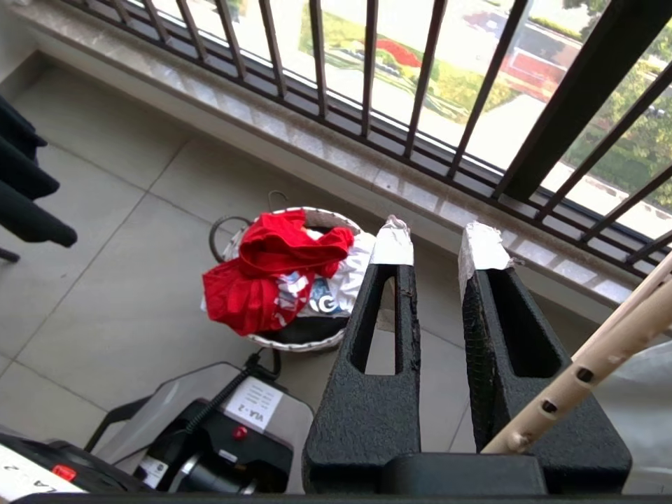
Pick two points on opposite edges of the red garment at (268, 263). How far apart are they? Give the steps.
True span ~ 19.6 cm
Edges: (242, 238), (306, 299)
Apparent span = sqrt((306 - 242)**2 + (299 - 238)**2) = 88 px
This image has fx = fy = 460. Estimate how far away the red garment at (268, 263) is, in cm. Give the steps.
Depth = focal length * true span / apparent span = 460 * 19.6 / 88 = 102.5 cm
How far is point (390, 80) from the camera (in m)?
1.05
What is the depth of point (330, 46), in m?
1.04
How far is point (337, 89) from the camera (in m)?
1.19
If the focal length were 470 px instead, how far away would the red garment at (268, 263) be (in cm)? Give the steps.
Depth = focal length * true span / apparent span = 470 * 19.6 / 88 = 104.7 cm
